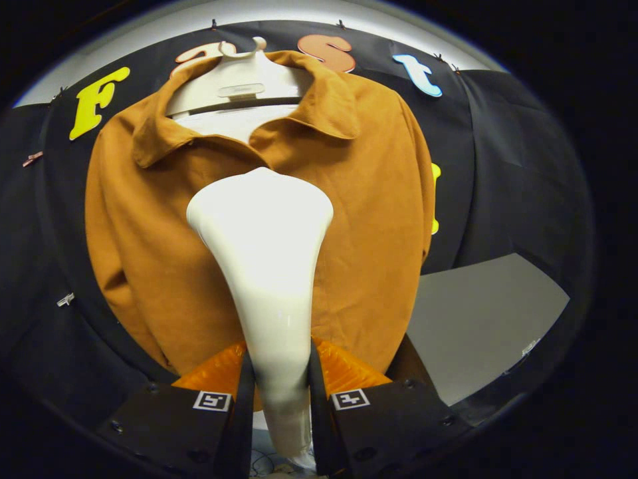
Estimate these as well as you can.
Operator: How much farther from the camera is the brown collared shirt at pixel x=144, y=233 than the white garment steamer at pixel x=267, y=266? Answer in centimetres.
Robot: 5.9
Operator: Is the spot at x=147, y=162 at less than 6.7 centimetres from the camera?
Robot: Nope.
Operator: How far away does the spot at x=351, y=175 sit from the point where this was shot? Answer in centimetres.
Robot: 19.5
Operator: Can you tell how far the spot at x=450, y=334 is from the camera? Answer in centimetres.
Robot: 26.3
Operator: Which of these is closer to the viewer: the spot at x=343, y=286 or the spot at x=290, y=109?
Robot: spot at x=290, y=109
